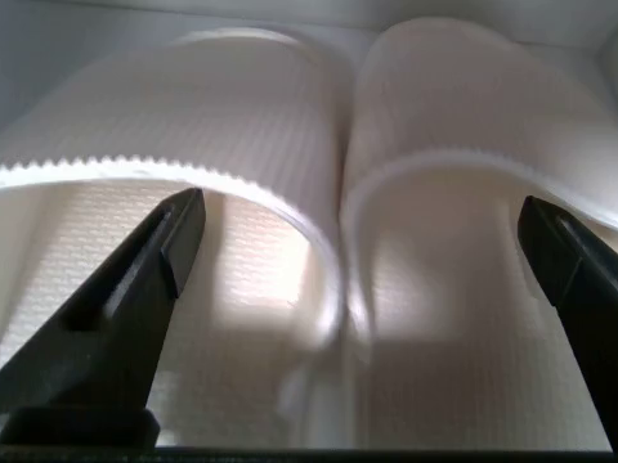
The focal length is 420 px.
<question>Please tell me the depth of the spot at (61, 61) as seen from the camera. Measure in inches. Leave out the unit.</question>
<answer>7.6</answer>
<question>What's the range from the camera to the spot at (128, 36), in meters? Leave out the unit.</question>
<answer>0.196</answer>
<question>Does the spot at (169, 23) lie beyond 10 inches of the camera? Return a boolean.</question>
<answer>False</answer>
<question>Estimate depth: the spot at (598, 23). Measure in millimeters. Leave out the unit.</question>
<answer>161</answer>
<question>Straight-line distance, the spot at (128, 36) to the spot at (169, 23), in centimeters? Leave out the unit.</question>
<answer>2.0</answer>
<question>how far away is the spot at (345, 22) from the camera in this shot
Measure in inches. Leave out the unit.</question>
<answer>7.2</answer>
